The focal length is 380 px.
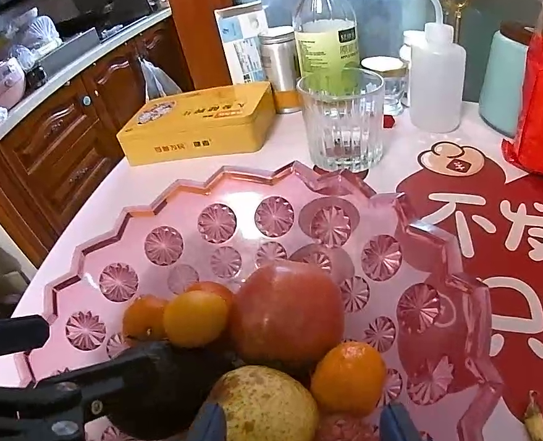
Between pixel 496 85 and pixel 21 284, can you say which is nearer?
pixel 496 85

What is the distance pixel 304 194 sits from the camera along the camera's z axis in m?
0.265

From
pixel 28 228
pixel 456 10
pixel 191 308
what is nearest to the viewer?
pixel 191 308

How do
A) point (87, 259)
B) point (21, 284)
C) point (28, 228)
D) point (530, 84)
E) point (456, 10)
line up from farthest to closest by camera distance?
point (21, 284), point (28, 228), point (456, 10), point (530, 84), point (87, 259)

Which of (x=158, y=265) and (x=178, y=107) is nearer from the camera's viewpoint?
(x=158, y=265)

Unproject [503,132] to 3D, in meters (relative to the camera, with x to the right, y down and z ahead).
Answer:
(0.273, -0.124, 0.392)

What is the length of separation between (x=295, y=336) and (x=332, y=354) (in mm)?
22

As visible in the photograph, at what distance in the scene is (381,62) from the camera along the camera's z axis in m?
0.426

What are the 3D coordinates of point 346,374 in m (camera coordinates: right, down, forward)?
(0.035, 0.073, 0.166)

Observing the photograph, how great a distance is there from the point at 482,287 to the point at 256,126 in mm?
313

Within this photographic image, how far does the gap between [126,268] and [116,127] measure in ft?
4.588

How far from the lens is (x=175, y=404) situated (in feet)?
0.578

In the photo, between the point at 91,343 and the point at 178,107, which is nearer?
the point at 91,343

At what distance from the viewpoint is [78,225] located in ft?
1.343

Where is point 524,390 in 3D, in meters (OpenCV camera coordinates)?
(0.161, 0.099, 0.182)

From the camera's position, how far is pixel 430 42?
356mm

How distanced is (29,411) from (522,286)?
30.4 cm

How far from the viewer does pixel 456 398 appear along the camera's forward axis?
14.1cm

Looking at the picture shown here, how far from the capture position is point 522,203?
304 millimetres

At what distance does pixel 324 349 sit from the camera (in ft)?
0.615

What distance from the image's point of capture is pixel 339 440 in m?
0.145

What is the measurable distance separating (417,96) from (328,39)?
119 mm

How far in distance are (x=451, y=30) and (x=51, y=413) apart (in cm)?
44.6
